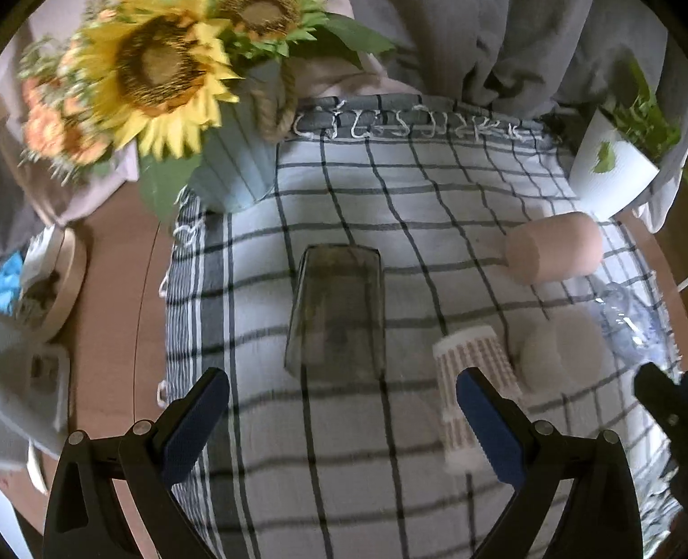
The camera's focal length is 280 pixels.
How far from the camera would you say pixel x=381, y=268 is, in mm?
251 mm

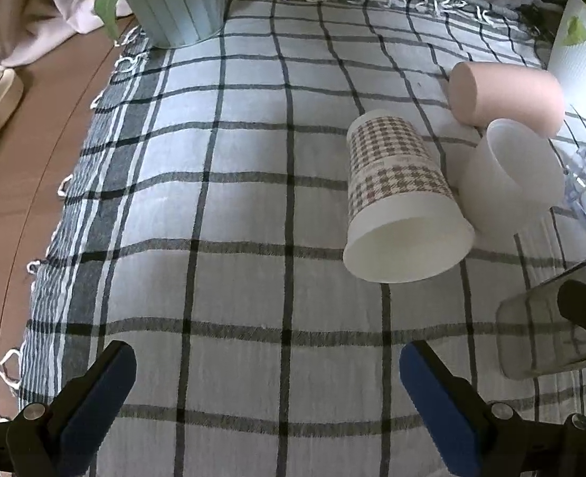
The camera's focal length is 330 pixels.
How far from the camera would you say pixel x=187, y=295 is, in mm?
188 mm

